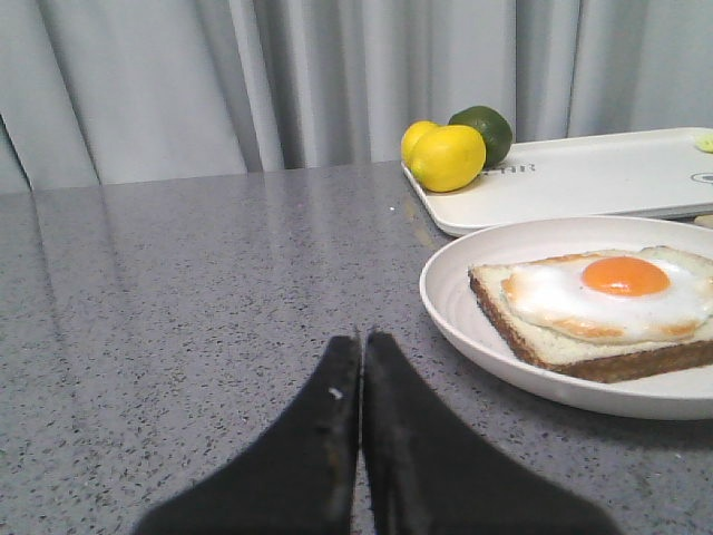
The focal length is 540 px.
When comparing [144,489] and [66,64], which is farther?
[66,64]

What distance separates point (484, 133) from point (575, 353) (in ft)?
1.241

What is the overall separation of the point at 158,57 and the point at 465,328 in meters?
0.534

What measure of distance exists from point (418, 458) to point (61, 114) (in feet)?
2.402

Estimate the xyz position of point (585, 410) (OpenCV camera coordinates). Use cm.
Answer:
(9.8, 7.2, 23.6)

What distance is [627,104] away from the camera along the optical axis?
0.743 m

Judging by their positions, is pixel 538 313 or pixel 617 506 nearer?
pixel 617 506

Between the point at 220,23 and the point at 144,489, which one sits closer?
the point at 144,489

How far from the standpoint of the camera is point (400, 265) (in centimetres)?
39.2

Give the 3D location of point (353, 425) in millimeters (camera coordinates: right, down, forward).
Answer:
(-1, 32, 95)

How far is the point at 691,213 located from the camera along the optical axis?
0.426 metres

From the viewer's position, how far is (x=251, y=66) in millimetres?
668

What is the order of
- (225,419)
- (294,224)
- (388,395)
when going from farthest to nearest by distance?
(294,224), (225,419), (388,395)

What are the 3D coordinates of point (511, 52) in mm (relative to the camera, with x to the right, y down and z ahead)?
(189, -232, 671)

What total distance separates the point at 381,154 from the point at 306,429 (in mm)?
657

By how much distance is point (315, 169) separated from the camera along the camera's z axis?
0.683 m

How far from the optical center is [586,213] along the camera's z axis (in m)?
0.461

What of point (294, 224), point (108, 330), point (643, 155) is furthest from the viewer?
point (643, 155)

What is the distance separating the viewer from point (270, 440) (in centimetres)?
7.6

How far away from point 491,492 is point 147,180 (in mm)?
723

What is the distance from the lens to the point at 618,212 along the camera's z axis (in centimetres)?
42.4

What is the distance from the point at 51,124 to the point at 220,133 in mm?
202

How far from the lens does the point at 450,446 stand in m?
0.072
